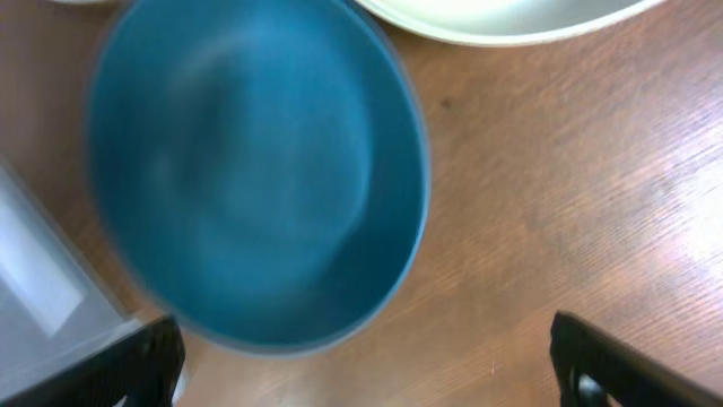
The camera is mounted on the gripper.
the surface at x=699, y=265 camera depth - 7 inches.
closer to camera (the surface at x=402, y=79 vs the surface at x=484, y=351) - The surface at x=402, y=79.
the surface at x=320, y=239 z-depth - 9 inches.
